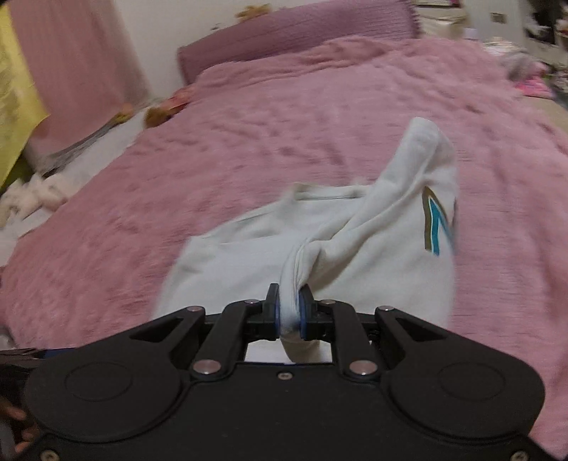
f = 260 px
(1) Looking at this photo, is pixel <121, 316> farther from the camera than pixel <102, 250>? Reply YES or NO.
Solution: NO
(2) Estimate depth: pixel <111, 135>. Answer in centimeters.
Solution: 130.7 cm
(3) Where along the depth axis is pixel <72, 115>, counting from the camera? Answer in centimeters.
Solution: 109.0 cm
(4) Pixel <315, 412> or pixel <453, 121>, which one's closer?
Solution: Pixel <315, 412>
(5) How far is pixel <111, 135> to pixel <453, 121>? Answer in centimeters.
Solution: 167.8 cm
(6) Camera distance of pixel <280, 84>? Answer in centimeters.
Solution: 110.2 cm
